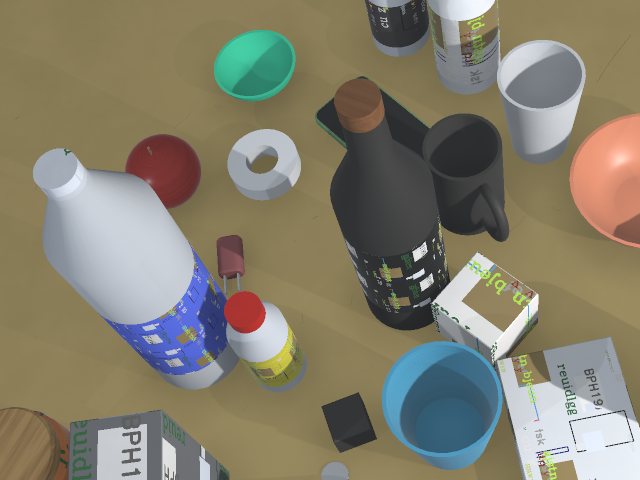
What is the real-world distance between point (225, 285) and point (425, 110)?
25.9 centimetres

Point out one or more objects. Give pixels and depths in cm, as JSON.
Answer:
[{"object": "cup", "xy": [540, 87], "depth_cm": 90.7}]

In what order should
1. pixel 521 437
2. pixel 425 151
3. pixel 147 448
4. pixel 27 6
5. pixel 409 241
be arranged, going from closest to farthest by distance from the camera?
pixel 147 448, pixel 409 241, pixel 521 437, pixel 425 151, pixel 27 6

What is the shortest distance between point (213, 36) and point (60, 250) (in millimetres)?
453

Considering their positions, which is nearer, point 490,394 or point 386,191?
point 386,191

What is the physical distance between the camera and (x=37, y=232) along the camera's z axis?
99.4 cm

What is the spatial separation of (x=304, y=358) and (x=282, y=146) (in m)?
0.215

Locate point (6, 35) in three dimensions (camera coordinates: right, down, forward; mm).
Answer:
(-351, -229, 1122)

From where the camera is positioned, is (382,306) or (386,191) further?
(382,306)

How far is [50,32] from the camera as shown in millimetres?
1111

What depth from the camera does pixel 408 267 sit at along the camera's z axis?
0.765 m

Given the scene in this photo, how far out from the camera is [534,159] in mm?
918

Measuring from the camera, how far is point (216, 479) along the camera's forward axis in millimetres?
803

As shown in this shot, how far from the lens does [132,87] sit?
1.055 meters

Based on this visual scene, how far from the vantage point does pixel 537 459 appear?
777 millimetres

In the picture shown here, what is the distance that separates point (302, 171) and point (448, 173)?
5.64 inches

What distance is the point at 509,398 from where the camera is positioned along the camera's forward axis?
0.802 metres

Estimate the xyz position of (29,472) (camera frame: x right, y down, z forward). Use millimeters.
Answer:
(-209, 167, 721)
